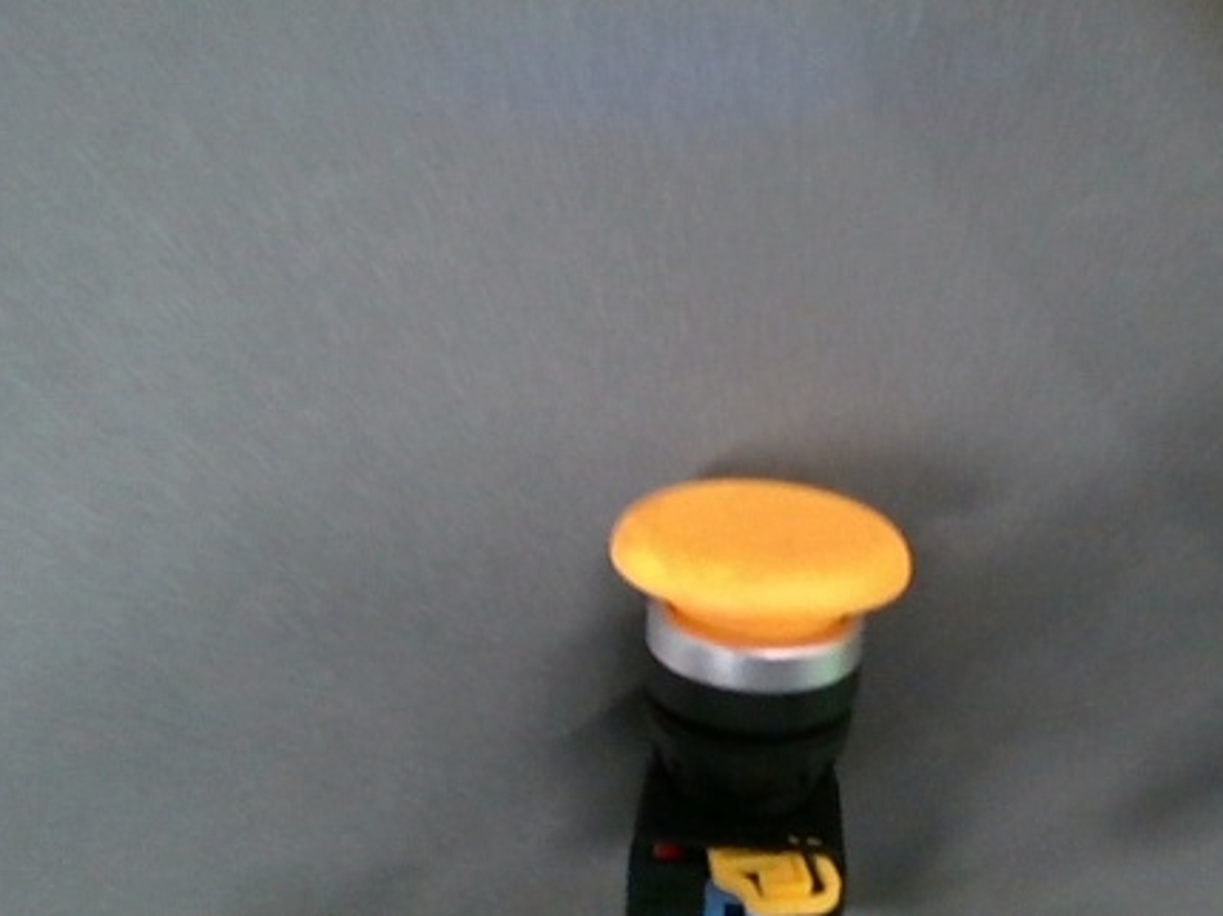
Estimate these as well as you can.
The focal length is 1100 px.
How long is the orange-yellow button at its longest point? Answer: 38 millimetres
